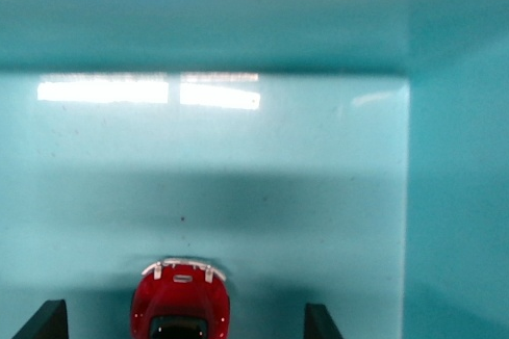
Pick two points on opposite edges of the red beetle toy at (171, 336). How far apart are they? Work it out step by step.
Actual span ≈ 4.1 cm
Edges: (132, 335), (225, 338)
Span in the image = √((225 - 132)² + (338 - 335)²) = 93 px
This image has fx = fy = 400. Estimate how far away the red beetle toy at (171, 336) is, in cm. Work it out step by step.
Depth = focal length × actual span / span in the image = 400 × 4.1 / 93 = 17.6 cm
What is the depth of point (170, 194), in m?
0.197
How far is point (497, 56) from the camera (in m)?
0.146
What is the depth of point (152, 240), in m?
0.198
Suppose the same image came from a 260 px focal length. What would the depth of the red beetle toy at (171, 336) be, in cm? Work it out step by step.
Depth = focal length × actual span / span in the image = 260 × 4.1 / 93 = 11.5 cm
